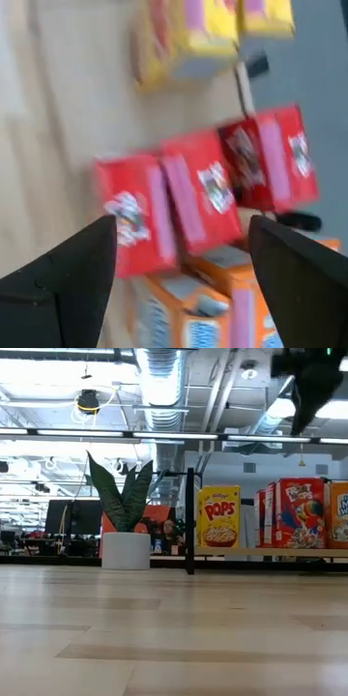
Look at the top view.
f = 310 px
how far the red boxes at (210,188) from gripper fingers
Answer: around 71 millimeters
